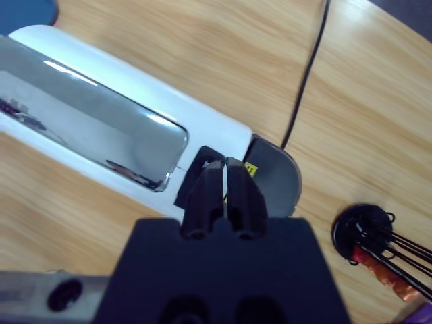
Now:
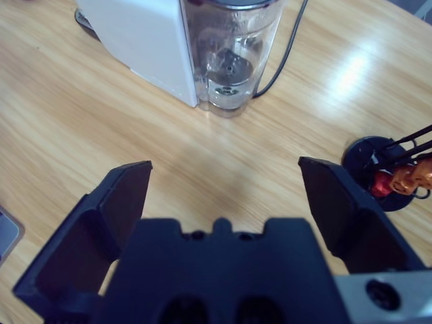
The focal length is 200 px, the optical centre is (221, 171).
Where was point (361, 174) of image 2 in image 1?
[345, 238]
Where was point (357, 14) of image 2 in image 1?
[369, 58]
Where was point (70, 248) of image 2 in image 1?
on the gripper
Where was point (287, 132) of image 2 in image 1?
hidden
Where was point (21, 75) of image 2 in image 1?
[50, 174]
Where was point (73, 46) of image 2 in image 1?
hidden
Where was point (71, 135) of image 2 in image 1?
[117, 225]
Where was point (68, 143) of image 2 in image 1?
[116, 232]
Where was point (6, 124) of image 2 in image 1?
[59, 221]
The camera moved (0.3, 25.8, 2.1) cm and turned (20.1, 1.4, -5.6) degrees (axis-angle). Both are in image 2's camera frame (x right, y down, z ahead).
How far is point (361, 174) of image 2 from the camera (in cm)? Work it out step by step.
In image 1: (345, 238)
Lens distortion: small
Without the rotation = (345, 238) rotated by (-20.1, -1.4, 5.6) degrees = (353, 344)
Disparity in y = 344 - 174 = 170 px
Pixels from centre = 344 - 171 = 173 px
Depth = (focal length * move down - pixels from centre * move ahead) / disparity = (200 * 25.8 - 173 * 2.1) / 170 = (5160 - 363.3) / 170 = 4796.7 / 170 = 28.2 cm
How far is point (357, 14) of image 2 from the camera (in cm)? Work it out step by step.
In image 1: (369, 58)
Lens distortion: too large to triangulate
Depth ~ 36.9 cm
